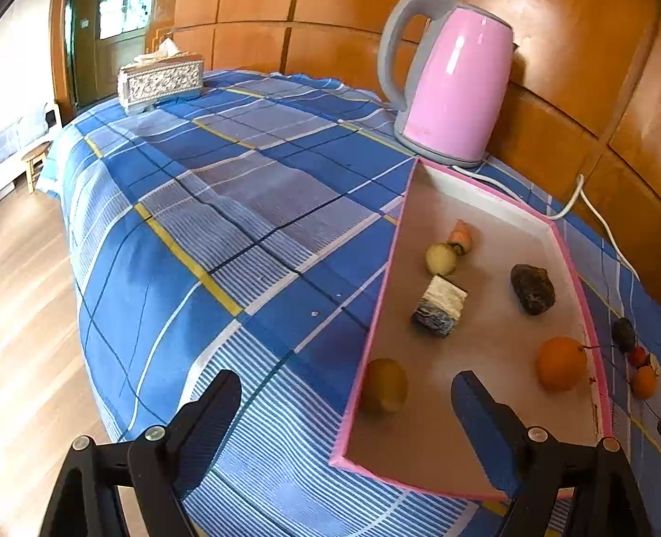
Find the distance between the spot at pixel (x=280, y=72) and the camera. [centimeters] Around 66.1 cm.
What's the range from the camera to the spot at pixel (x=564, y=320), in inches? About 7.7 in from the camera.
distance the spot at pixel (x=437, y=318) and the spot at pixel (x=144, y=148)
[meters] I get 0.367 m.
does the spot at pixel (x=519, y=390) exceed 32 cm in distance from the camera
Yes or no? No.
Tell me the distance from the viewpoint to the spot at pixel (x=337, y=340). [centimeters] The camera is 15.7 cm from the spot at pixel (x=337, y=340).
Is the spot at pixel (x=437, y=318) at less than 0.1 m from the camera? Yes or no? No.
